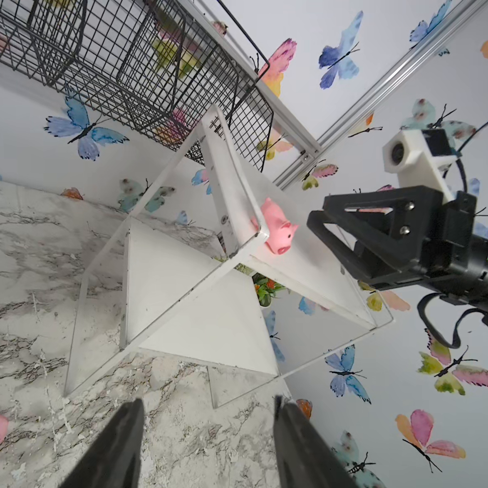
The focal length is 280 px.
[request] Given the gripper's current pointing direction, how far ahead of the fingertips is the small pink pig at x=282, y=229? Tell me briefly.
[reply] The small pink pig at x=282, y=229 is 15.2 cm ahead.
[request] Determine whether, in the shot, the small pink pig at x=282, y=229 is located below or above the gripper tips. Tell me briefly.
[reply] In the shot, the small pink pig at x=282, y=229 is above the gripper tips.
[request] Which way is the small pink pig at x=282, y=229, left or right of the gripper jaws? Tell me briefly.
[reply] The answer is right.
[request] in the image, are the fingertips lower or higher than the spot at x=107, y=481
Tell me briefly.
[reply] In the image, the fingertips appear higher than the spot at x=107, y=481.
